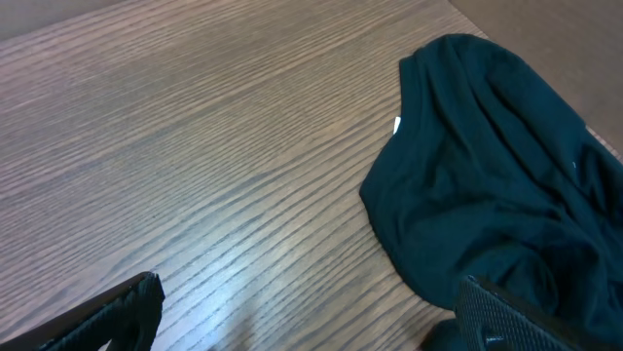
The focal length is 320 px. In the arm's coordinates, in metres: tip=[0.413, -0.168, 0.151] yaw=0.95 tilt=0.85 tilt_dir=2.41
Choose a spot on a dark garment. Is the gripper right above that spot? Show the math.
Dark garment: pixel (492, 188)
Going straight down, the gripper lands at: (282, 302)
Offset right in the image ~ 0.178 m
Offset up in the image ~ 0.093 m
Image right, in the arm's axes = (cos(yaw), sin(yaw)) = (cos(0.95), sin(0.95)) = (0.582, 0.813)
Image up, in the arm's axes = (-sin(yaw), cos(yaw)) = (-0.813, 0.582)
Move = offset right * image right + offset up * image up = 0.178 * (0.582, 0.813) + 0.093 * (-0.813, 0.582) = (0.028, 0.199) m
Goal = tip + move = (0.413, -0.168) + (0.028, 0.199) = (0.441, 0.031) m
Length of the move = sqrt(0.028**2 + 0.199**2) = 0.201 m
Lined up (within 0.02 m)? 0.201 >= 0.02, so no
